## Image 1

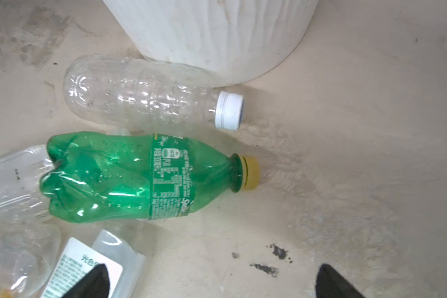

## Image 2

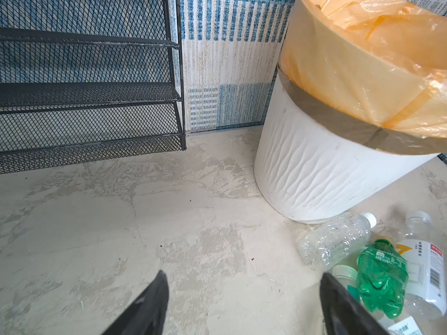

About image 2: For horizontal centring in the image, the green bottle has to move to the left.
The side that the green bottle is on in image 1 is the left.
